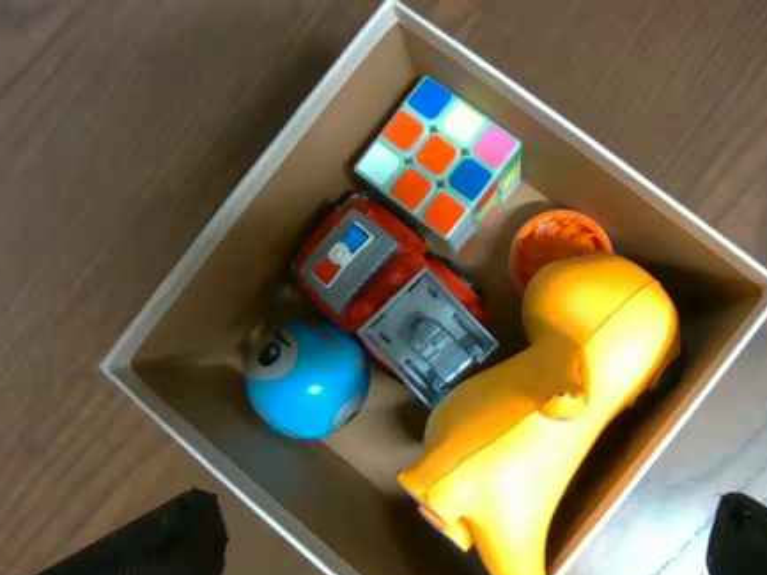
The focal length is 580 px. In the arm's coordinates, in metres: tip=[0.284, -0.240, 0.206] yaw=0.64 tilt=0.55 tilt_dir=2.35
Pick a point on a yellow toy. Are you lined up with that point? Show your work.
Yellow toy: pixel (518, 421)
Spot straight below the gripper: (481, 442)
Error right in the picture ≈ 0.013 m
Error up in the picture ≈ 0.007 m
Picture right, in the arm's axes = (cos(yaw), sin(yaw)) = (cos(0.64), sin(0.64)) = (0.802, 0.597)
Picture up, in the arm's axes = (-sin(yaw), cos(yaw)) = (-0.597, 0.802)
Move = error right × picture right + error up × picture up = 0.013 × (0.802, 0.597) + 0.007 × (-0.597, 0.802) = (0.006, 0.013) m
Target = tip + move = (0.284, -0.240) + (0.006, 0.013) = (0.290, -0.227) m
Distance to move = √(0.006² + 0.013²) = 0.014 m
Lined up (within 0.02 m)? 0.014 < 0.02, so yes
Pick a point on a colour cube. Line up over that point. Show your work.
Colour cube: pixel (440, 161)
Spot straight below the gripper: (481, 442)
Error right in the picture ≈ -0.022 m
Error up in the picture ≈ 0.118 m
Picture right, in the arm's axes = (cos(yaw), sin(yaw)) = (cos(0.64), sin(0.64)) = (0.802, 0.597)
Picture up, in the arm's axes = (-sin(yaw), cos(yaw)) = (-0.597, 0.802)
Move = error right × picture right + error up × picture up = -0.022 × (0.802, 0.597) + 0.118 × (-0.597, 0.802) = (-0.088, 0.082) m
Target = tip + move = (0.284, -0.240) + (-0.088, 0.082) = (0.196, -0.158) m
Distance to move = √((-0.088)² + 0.082²) = 0.120 m
Already lined up (within 0.02 m)? 0.120 ≥ 0.02, so no
